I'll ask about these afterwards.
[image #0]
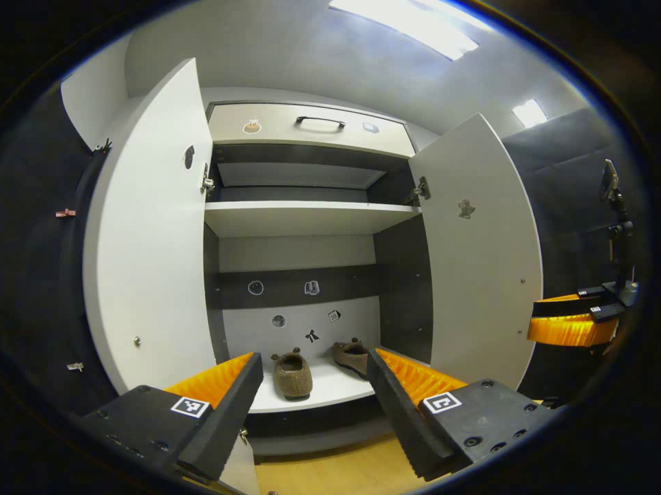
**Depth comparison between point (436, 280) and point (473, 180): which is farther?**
Point (436, 280)

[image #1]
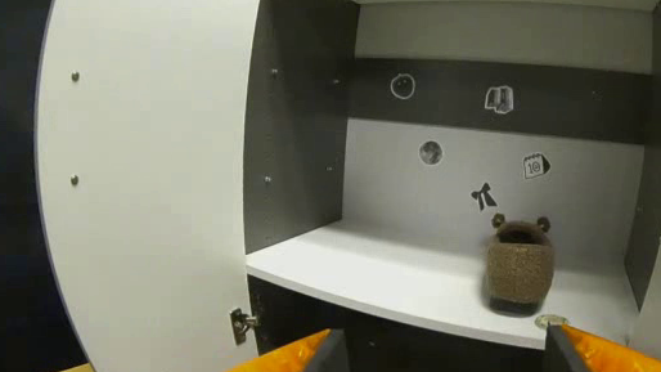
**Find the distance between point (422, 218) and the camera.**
Approximately 68.2 cm

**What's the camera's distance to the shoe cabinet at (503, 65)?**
Approximately 56.3 cm

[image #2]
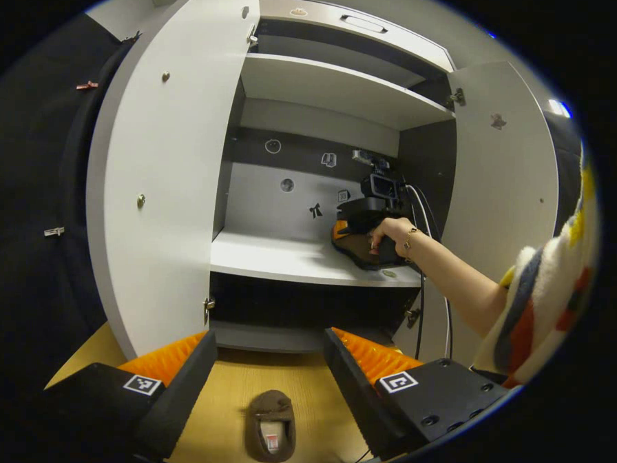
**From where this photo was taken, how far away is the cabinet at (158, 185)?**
Approximately 13.3 cm

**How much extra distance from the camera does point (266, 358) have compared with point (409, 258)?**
Approximately 14.2 cm

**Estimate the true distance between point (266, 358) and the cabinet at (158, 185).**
Approximately 53.9 cm

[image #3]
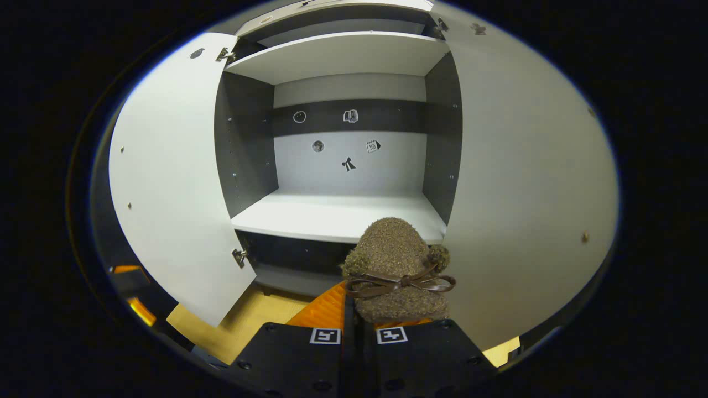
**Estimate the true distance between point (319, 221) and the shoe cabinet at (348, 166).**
Approximately 25.4 cm

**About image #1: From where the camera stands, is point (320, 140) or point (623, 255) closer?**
Point (623, 255)

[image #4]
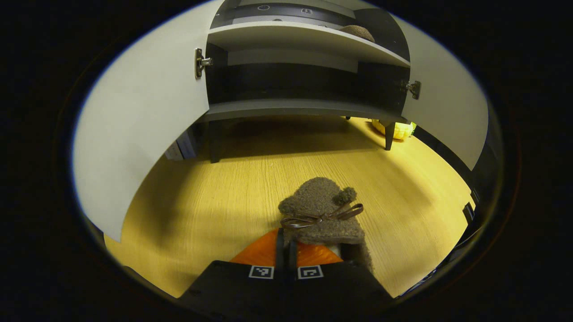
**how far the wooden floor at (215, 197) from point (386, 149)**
Approximately 44.5 cm

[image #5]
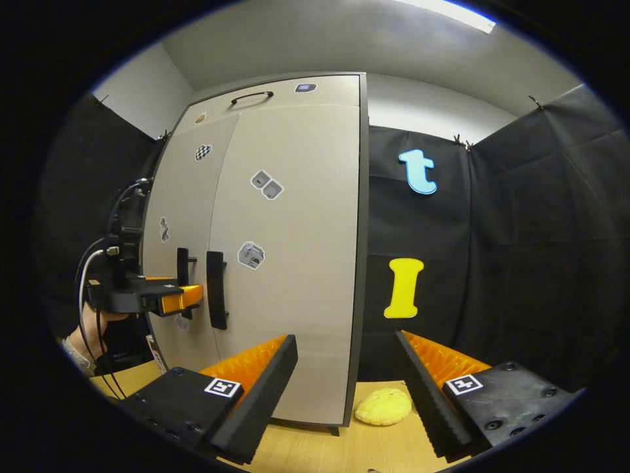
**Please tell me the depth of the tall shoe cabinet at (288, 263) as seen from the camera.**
Approximately 31.7 cm

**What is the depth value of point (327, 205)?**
Approximately 31.8 cm

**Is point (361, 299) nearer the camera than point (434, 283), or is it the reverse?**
Point (361, 299)

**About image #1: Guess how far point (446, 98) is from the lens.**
Approximately 62.5 cm

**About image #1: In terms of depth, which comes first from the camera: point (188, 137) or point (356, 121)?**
Point (188, 137)

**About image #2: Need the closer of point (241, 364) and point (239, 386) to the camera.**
Point (239, 386)

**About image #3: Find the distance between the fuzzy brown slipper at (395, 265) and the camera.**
Approximately 12.0 cm

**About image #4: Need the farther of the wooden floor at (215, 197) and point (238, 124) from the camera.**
Point (238, 124)

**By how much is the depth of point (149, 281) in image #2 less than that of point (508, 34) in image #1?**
41.5 cm

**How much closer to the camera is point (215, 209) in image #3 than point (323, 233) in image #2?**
36.7 cm

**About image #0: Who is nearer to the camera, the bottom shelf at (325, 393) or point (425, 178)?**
The bottom shelf at (325, 393)

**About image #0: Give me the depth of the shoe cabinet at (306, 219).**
Approximately 51.0 cm

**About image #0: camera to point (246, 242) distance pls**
Approximately 61.5 cm

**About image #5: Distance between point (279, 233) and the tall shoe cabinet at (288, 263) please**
Approximately 5.4 cm

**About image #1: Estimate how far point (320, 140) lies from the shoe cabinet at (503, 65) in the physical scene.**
Approximately 32.5 cm

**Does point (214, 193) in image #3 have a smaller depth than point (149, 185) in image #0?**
No

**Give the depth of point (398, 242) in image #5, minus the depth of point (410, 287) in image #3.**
73.3 cm

